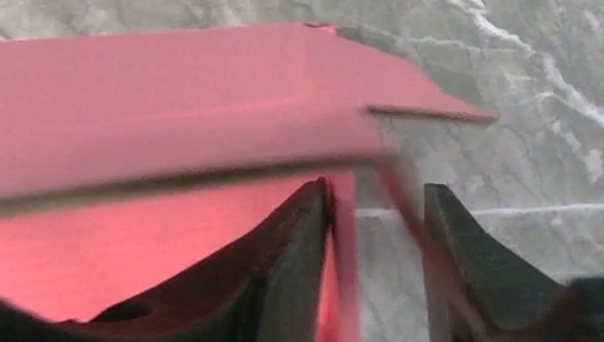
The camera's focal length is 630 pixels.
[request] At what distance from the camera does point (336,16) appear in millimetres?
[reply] Approximately 153 mm.
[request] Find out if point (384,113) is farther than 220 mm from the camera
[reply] No
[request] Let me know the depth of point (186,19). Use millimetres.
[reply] It's about 153 mm away.
